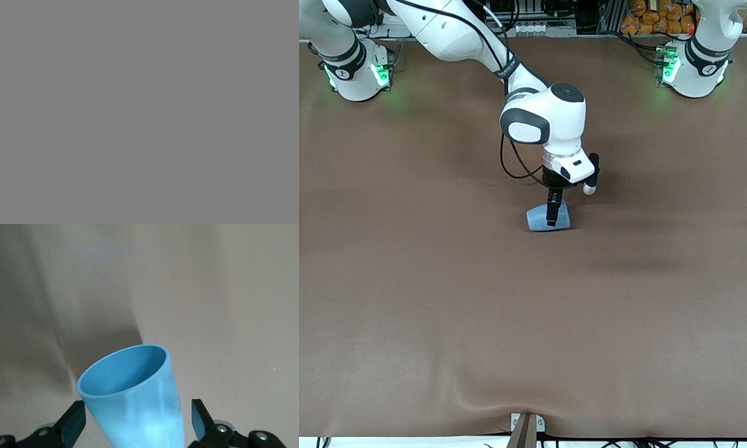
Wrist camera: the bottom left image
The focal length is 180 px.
Q: ok so the cup near (140, 411) and pixel (249, 293), which one is further away from the camera in this shot
A: Pixel (249, 293)
Q: Give me the range from the camera to pixel (271, 250). [cm]
A: Roughly 25.9 centimeters
Q: Tell me the distance from the viewpoint to pixel (222, 255). [cm]
A: Roughly 22.8 centimeters
Q: Report the depth value at pixel (253, 322). [cm]
A: Roughly 25.6 centimeters
Q: Distance of pixel (159, 271) from the lens, in cm?
A: Roughly 19.9 centimeters
